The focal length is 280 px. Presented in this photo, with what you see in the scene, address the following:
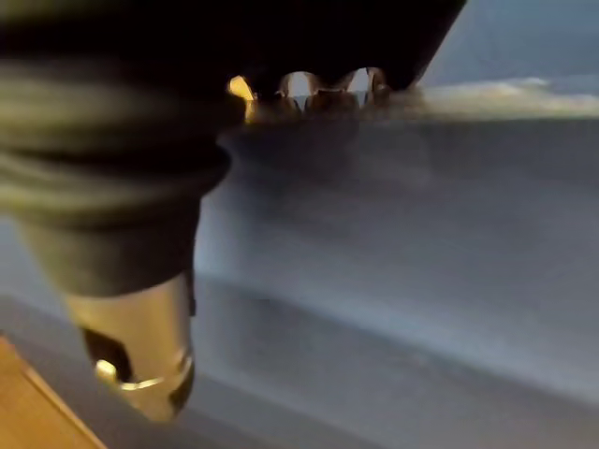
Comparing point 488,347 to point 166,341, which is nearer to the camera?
point 166,341

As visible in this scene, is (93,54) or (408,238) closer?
(93,54)

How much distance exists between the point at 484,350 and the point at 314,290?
87 millimetres

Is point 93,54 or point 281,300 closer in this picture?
point 93,54

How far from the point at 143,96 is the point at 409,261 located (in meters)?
0.122

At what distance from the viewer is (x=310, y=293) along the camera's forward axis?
15.1 centimetres

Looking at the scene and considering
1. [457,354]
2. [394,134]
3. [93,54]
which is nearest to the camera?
[93,54]

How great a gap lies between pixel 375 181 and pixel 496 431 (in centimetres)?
15.0

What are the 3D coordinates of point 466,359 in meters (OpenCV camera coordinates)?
(0.087, 0.063, 0.140)

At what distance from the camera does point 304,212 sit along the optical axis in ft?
0.451

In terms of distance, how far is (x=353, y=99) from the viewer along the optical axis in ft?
0.329

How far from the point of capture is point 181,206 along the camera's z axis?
0.061 m

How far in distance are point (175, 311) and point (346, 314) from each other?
0.095 m

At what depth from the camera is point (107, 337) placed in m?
0.080

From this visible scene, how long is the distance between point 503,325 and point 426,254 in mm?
49

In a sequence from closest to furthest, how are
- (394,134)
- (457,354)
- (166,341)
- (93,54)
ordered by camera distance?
(93,54), (166,341), (394,134), (457,354)

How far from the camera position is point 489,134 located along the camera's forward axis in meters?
0.079

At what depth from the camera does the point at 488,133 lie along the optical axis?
7.9 cm

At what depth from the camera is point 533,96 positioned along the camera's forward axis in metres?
0.074

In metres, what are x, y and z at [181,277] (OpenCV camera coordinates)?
(-0.030, 0.012, 0.075)

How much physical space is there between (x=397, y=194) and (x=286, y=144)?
0.054 metres

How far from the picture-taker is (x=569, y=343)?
12.6cm

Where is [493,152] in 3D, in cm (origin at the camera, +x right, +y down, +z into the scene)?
(5.9, -2.4, 8.3)
